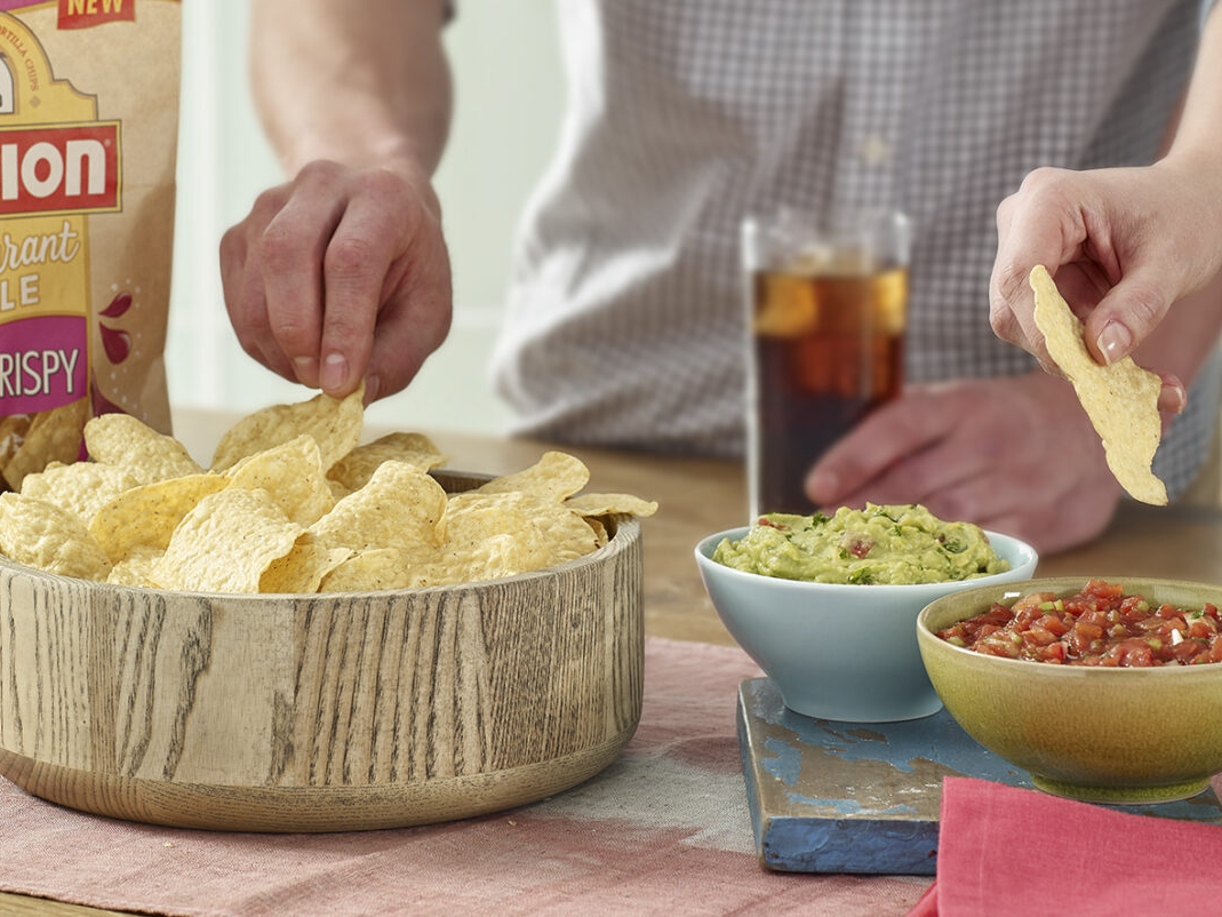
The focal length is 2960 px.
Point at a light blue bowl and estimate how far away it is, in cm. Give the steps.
Position in the image: (840, 635)
Edge pixels: (720, 619), (1031, 575)
Size in the image = √((1031 - 720)² + (619 - 575)²) = 314 px
Real size ≈ 12.2 cm
Distance = focal length × real size / size in the image = 2960 × 12.2 / 314 = 115.0 cm
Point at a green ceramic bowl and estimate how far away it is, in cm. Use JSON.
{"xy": [1120, 701], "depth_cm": 103.9}
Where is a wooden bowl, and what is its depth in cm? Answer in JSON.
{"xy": [308, 693], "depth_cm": 106.7}
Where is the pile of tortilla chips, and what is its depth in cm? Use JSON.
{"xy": [293, 511], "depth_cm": 119.1}
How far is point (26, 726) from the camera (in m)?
1.10
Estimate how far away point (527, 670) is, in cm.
109.9
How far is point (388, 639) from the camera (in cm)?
106.9
